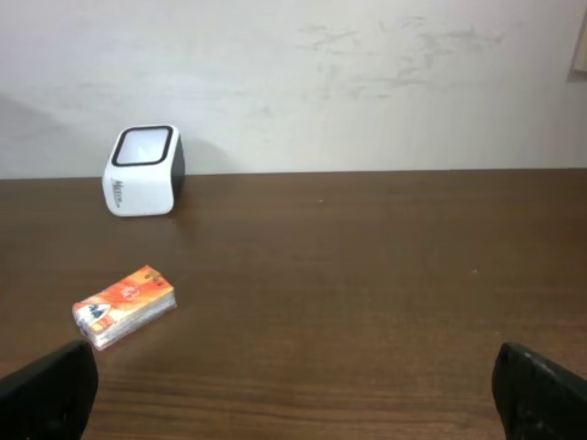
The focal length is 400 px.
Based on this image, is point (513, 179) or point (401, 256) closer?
point (401, 256)

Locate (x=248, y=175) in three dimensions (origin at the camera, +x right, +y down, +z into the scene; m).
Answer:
(-0.071, -0.071, 0.633)

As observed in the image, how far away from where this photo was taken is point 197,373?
30.1 centimetres

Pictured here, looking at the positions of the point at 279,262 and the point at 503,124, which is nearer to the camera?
the point at 279,262

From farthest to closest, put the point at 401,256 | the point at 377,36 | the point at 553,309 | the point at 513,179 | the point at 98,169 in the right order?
1. the point at 98,169
2. the point at 513,179
3. the point at 377,36
4. the point at 401,256
5. the point at 553,309

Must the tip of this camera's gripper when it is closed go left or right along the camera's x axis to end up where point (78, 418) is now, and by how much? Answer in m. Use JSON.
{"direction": "left", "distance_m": 0.047}

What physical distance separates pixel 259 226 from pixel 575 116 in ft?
1.572

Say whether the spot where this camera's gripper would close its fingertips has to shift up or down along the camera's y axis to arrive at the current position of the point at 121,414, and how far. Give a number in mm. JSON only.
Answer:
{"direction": "down", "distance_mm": 101}

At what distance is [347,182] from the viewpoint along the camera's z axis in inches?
23.30

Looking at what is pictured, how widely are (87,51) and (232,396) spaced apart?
53.0 cm

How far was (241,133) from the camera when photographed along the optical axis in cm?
61.2

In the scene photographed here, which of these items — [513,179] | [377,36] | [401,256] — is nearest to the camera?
[401,256]

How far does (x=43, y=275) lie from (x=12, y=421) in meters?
0.416

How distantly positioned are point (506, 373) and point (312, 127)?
54.1cm

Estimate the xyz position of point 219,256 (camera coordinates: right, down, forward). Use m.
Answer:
(-0.081, 0.040, 0.438)

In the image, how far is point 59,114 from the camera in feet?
2.013

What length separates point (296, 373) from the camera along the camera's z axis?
29.7cm

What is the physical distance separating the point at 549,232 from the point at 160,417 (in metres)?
0.438

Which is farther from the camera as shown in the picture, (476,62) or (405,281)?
(476,62)

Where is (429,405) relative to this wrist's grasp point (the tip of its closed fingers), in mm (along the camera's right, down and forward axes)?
(94, 91, 174)

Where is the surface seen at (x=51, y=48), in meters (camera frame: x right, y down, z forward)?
(-0.349, -0.249, 0.565)

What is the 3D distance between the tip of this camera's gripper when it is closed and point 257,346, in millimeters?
238

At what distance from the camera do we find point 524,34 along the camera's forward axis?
52.0 centimetres

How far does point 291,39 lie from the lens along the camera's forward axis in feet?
1.776

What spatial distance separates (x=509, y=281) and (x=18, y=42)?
27.81 inches

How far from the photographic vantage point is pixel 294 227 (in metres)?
0.484

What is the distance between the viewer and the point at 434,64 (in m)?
0.545
